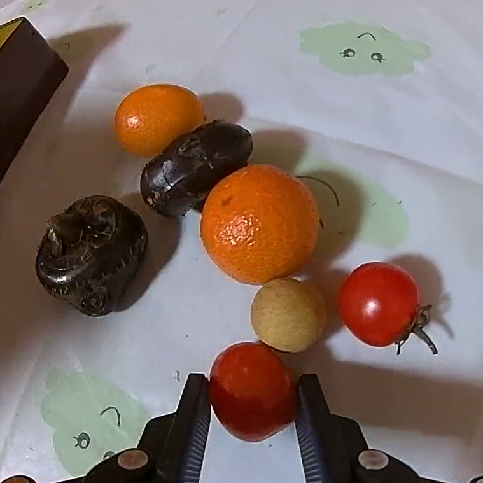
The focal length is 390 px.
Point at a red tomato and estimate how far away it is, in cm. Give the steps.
Location: (254, 391)
Opposite edges: (229, 346), (273, 434)
Size in the image = sqrt((273 - 229)**2 + (434 - 346)**2) = 98 px
Actual size ~ 3.0 cm
Distance = focal length * actual size / size in the image = 390 * 3.0 / 98 = 11.9 cm
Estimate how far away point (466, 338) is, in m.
0.12
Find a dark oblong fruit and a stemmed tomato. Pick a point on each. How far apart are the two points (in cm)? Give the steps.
Dark oblong fruit: at (196, 168), depth ~ 12.8 cm
Stemmed tomato: at (379, 305), depth ~ 11.1 cm
Gap in the image plane ~ 7.2 cm
Depth gap = 12.8 - 11.1 = 1.7 cm
Distance = sqrt(gap in the image plane**2 + depth gap**2) = sqrt(7.2**2 + 1.7**2) = 7.4 cm
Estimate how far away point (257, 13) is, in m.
0.20
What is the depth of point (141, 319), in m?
0.15
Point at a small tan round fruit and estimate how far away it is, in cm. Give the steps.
Location: (289, 314)
Opposite edges: (252, 302), (325, 327)
Size in the image = sqrt((325 - 252)**2 + (327 - 302)**2) = 77 px
Actual size ~ 2.4 cm
Distance = focal length * actual size / size in the image = 390 * 2.4 / 77 = 12.2 cm
